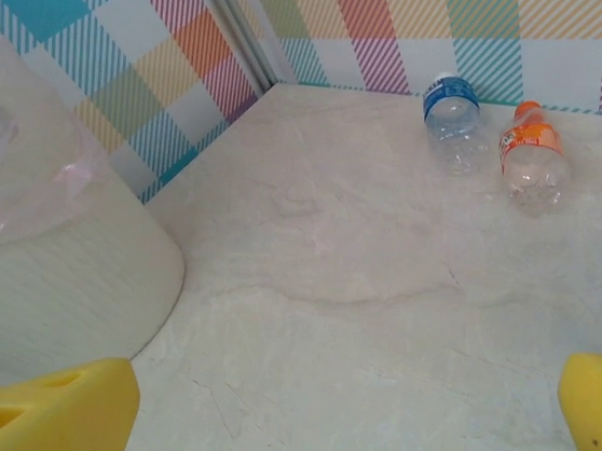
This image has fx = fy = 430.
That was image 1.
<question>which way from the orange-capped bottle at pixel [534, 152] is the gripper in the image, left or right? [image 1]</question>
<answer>left</answer>
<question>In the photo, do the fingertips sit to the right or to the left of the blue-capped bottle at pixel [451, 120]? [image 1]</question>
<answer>left</answer>
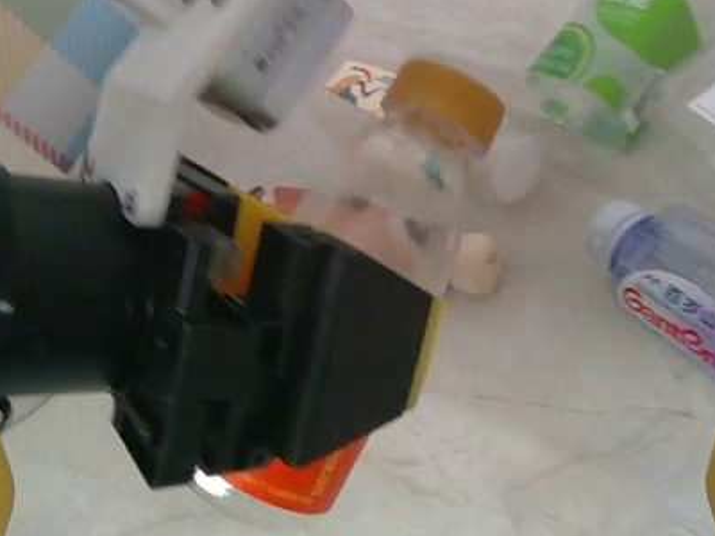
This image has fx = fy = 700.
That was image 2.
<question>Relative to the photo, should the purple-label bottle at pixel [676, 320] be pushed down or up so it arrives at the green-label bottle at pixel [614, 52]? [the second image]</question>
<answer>up</answer>
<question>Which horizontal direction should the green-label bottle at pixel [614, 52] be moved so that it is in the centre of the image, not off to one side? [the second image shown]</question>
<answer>left</answer>
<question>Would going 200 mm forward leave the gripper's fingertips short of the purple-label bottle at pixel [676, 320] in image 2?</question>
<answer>no</answer>
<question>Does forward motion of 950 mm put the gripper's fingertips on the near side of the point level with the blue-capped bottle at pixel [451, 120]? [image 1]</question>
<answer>no</answer>
